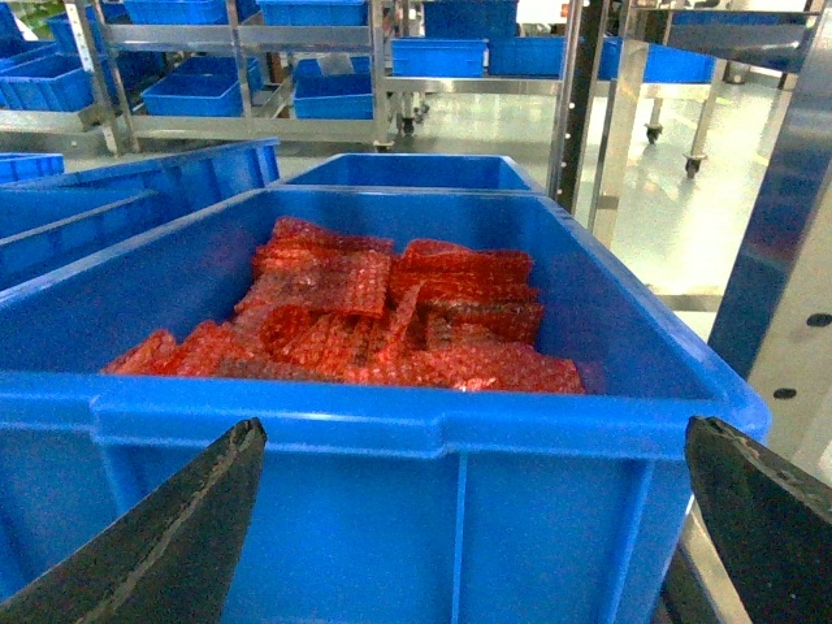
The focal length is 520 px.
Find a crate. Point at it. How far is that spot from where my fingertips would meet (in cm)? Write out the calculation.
Where the fingertips would meet: at (471, 441), depth ≈ 10.1 cm
Crate: at (347, 169), depth ≈ 103.3 cm
Forward = object depth − fingertip depth = 103.3 − 10.1 = 93.2 cm
Right of the fingertips ≈ -16.2 cm
Down from the fingertips ≈ -32.7 cm
Distance = √(forward² + right² + down²) = √(93.2² + (-16.2)² + (-32.7)²) = 100.1 cm
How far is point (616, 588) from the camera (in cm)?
22.4
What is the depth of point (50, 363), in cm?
28.6
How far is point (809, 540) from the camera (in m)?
0.072
